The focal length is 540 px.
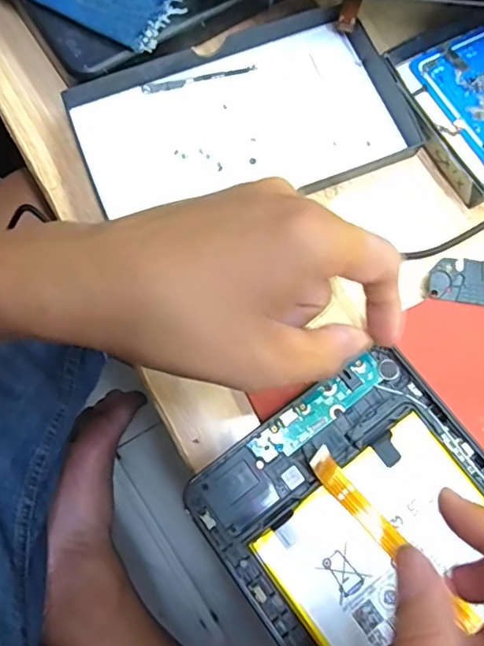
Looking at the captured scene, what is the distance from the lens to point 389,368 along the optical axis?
0.263m

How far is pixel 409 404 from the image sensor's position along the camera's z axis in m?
0.259

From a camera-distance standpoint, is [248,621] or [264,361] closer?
[264,361]

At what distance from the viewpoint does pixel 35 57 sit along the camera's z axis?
1.004 ft

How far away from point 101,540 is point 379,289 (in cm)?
39.3

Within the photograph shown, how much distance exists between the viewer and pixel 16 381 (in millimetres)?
415

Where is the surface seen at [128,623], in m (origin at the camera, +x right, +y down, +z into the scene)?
(-0.097, 0.254, 0.463)

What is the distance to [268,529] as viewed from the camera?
245 mm

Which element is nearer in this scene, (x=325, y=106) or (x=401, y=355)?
(x=401, y=355)

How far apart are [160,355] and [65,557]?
0.372 metres

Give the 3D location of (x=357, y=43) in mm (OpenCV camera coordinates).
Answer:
(67, -164, 313)

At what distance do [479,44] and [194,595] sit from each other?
875mm

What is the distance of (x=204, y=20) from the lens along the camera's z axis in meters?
0.303

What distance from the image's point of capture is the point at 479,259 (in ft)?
0.933

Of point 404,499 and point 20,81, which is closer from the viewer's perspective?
point 404,499

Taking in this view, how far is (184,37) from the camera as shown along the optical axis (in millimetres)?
302

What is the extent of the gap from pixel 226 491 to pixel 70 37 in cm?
25.4

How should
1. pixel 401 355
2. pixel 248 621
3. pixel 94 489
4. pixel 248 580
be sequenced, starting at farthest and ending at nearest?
pixel 248 621 > pixel 94 489 > pixel 401 355 > pixel 248 580

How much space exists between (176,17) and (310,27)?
8.0 cm

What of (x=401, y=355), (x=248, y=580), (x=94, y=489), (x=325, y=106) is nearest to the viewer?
(x=248, y=580)

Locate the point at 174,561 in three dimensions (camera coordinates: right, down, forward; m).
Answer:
(-0.116, 0.403, 0.926)

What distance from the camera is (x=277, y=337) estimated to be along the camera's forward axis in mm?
187

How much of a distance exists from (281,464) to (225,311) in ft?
0.344
